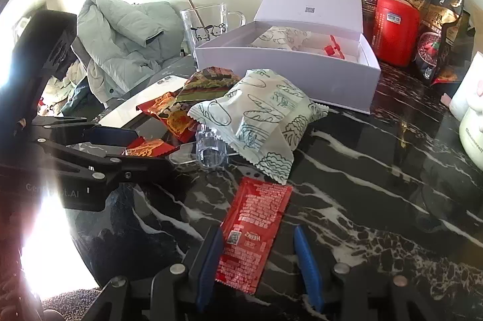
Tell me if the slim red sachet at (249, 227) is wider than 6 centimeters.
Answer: no
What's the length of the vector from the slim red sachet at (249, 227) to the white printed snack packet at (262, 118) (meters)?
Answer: 0.074
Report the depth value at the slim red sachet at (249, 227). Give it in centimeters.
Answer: 13.2
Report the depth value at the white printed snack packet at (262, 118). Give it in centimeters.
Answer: 13.6
